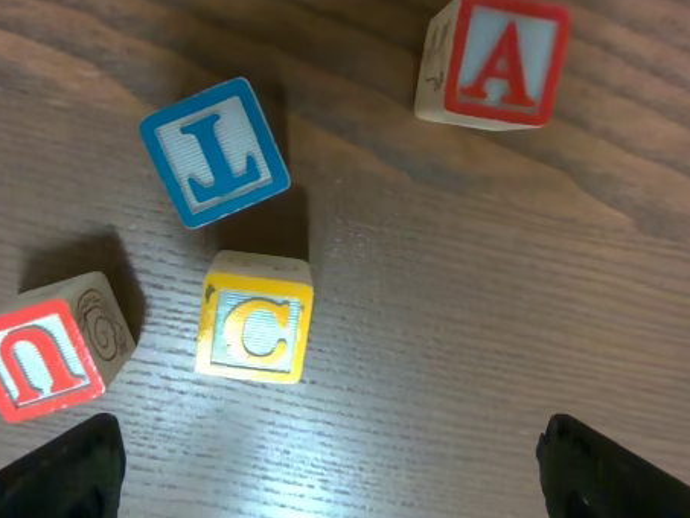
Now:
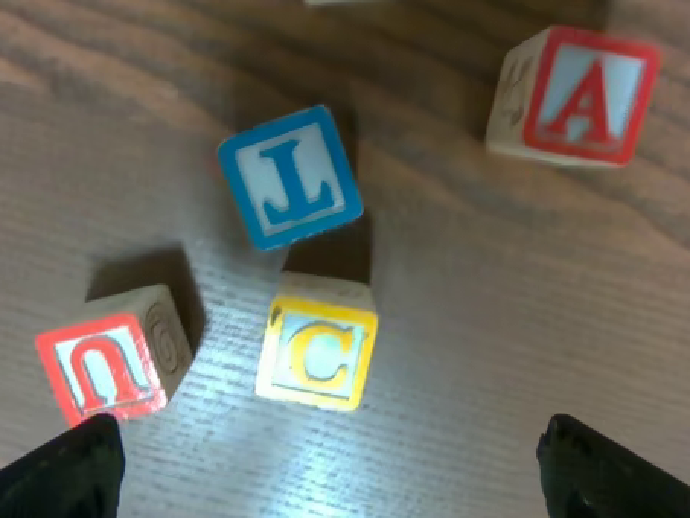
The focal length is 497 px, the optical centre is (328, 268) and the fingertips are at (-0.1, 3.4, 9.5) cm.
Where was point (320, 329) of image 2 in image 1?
[256, 305]
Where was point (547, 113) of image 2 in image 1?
[466, 77]
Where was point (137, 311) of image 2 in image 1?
[68, 298]
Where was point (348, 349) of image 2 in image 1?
[285, 323]
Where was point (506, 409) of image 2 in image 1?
[450, 374]
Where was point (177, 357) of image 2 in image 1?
[116, 344]
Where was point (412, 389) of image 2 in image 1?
[355, 360]
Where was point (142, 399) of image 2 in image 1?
[79, 388]
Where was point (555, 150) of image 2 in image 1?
[476, 113]
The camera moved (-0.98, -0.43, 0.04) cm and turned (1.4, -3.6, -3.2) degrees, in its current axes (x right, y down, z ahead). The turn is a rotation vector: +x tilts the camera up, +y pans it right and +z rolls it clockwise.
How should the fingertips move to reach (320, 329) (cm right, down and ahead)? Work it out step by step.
Same point in image 1: (256, 305)
Lens distortion: small
Corrected for the turn = (256, 305) rotated by (-1.4, 3.6, 3.2) degrees = (285, 314)
Parallax in x = 285 - 320 = -35 px
Pixels from centre = 285 - 328 = -43 px
Depth = (focal length * move right - pixels from centre * move ahead) / parallax = (497 * (-0.98) - (-43) * 0.04) / (-35) = (-487.06 - (-1.72)) / (-35) = -485.34 / (-35) = 13.9 cm
Right of the camera = (x - centre x) * depth / focal length = (320 - 328) * 13.9 / 497 = -0.2 cm
Down from the camera = (y - centre y) * depth / focal length = (329 - 268) * 13.9 / 497 = 1.7 cm
Offset = (right, down, depth) - fingertips = (-0.2, 1.7, 13.9) - (-0.1, 3.4, 9.5) = (-0.1, -1.7, 4.4) cm
Between the fingers? no
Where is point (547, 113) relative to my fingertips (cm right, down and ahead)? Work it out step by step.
Same point in image 1: (466, 77)
Lens distortion: small
Corrected for the turn = (466, 77) rotated by (-1.4, 3.6, 3.2) degrees = (509, 96)
Parallax in x = 509 - 547 = -38 px
Pixels from centre = 509 - 328 = 181 px
Depth = (focal length * move right - pixels from centre * move ahead) / parallax = (497 * (-0.98) - 181 * 0.04) / (-38) = (-487.06 - 7.24) / (-38) = -494.3 / (-38) = 13.0 cm
Right of the camera = (x - centre x) * depth / focal length = (547 - 328) * 13.0 / 497 = 5.7 cm
Down from the camera = (y - centre y) * depth / focal length = (113 - 268) * 13.0 / 497 = -4.1 cm
Offset = (right, down, depth) - fingertips = (5.7, -4.1, 13.0) - (-0.1, 3.4, 9.5) = (5.8, -7.5, 3.5) cm
Between the fingers? no
